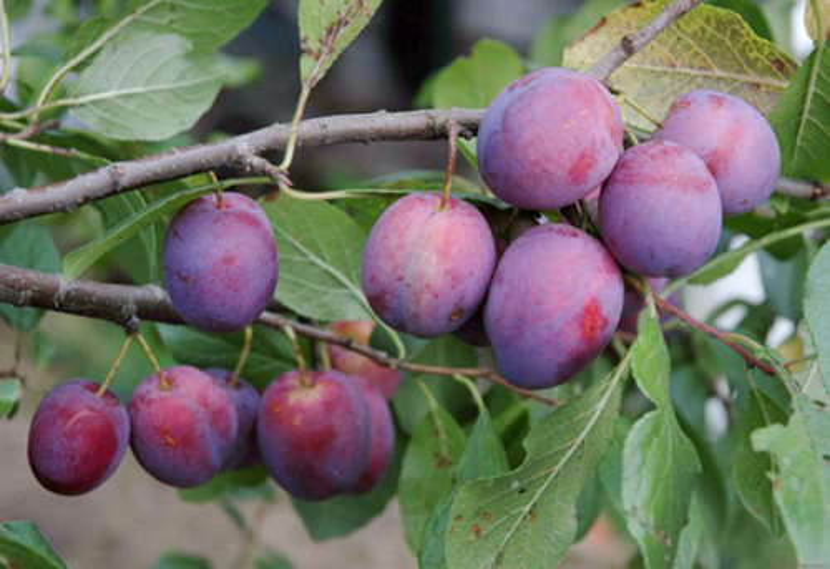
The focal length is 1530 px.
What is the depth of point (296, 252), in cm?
56.2
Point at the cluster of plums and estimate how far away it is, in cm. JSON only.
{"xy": [566, 261], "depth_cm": 39.8}
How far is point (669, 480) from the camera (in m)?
0.411
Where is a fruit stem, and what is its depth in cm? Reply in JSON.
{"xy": [450, 160], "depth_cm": 40.5}
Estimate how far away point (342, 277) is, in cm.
57.0
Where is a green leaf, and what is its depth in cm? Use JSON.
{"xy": [146, 87], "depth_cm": 56.2}
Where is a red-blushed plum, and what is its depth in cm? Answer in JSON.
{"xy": [551, 306], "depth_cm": 39.9}
